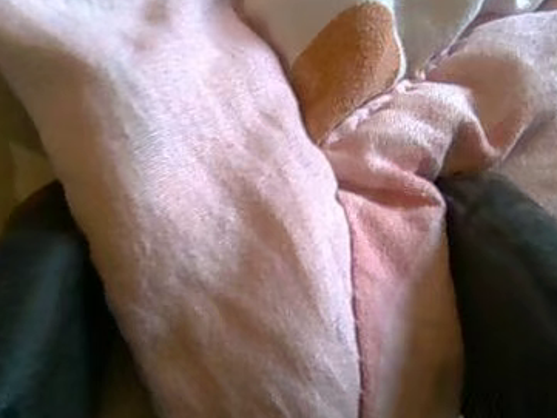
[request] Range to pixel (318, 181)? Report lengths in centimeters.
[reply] Roughly 8.4 centimetres
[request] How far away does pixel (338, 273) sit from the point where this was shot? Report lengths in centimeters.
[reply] Roughly 7.6 centimetres
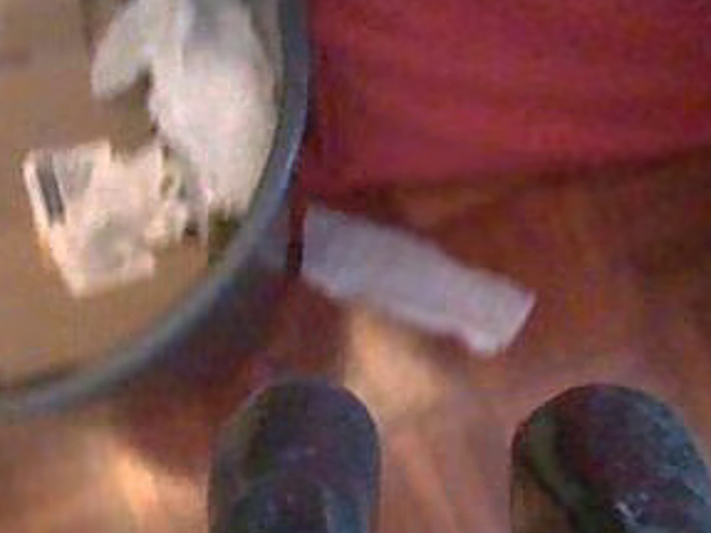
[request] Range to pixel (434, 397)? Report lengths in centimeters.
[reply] Roughly 65.9 centimetres
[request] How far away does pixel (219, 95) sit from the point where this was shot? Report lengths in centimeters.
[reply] Roughly 52.0 centimetres
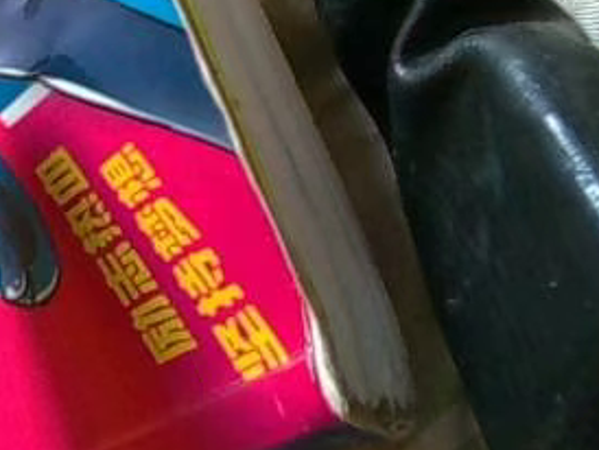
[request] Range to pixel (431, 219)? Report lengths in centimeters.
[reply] Roughly 8.5 centimetres
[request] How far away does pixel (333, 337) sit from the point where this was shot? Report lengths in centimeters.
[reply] Roughly 8.5 centimetres
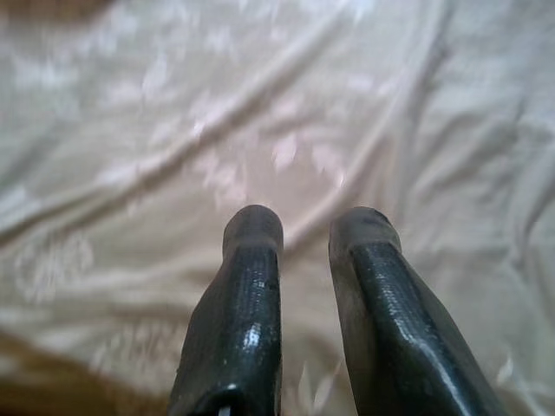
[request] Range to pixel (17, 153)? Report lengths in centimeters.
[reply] Roughly 31.1 centimetres
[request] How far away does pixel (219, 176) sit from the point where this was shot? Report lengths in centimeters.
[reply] Roughly 31.0 centimetres
